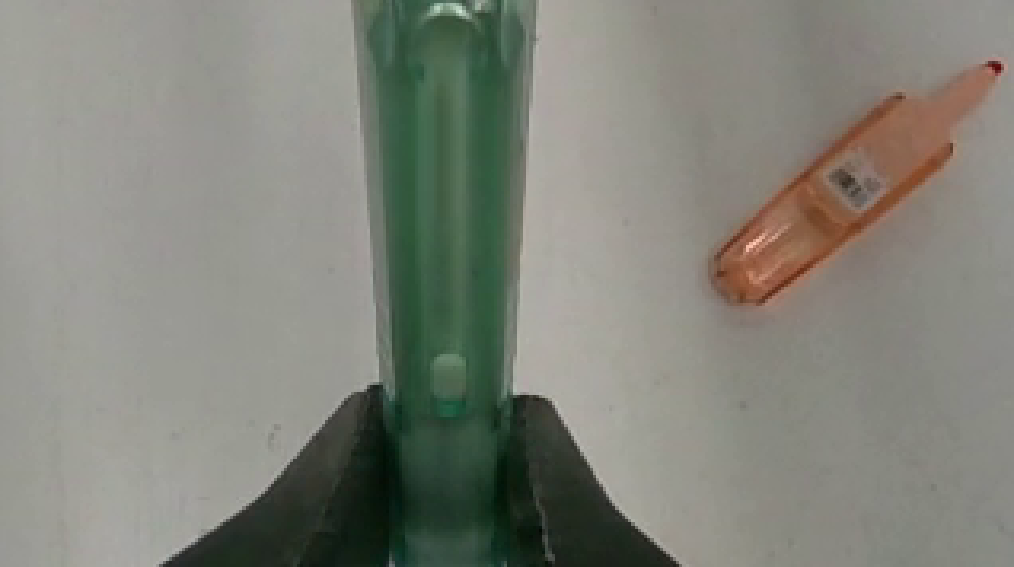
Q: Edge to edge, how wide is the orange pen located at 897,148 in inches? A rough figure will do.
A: Approx. 1 in.
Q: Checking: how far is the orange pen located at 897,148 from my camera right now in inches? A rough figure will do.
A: Approx. 15 in.
